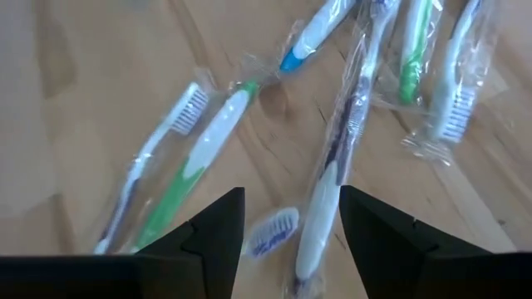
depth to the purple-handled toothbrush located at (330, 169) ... 0.138 m
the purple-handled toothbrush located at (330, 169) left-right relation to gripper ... right
